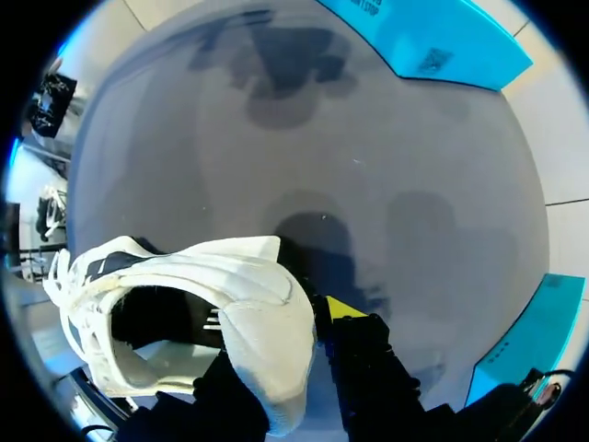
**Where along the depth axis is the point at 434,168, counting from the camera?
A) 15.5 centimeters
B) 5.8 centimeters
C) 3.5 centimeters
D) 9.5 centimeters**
A) 15.5 centimeters

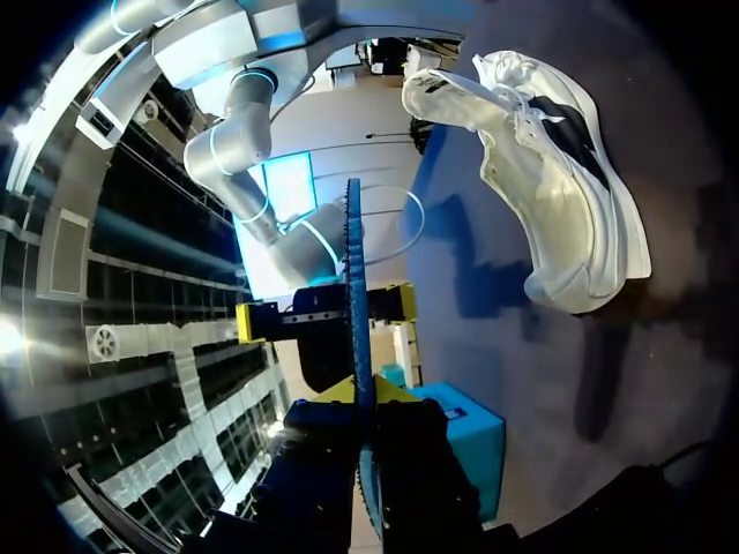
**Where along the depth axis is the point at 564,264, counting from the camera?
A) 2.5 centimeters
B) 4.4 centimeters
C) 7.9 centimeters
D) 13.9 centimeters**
D) 13.9 centimeters

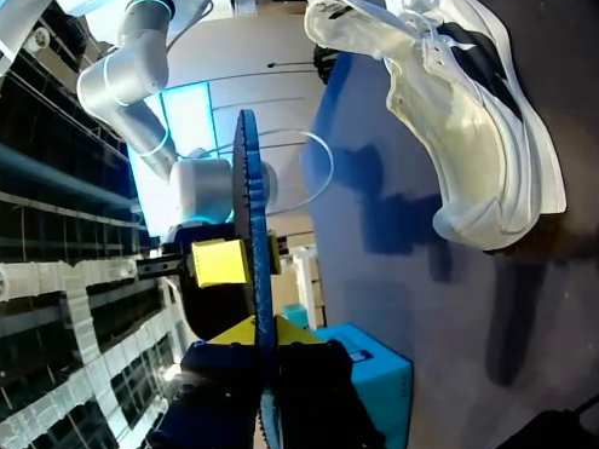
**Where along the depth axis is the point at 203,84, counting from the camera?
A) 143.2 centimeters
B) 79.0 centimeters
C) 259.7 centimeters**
A) 143.2 centimeters

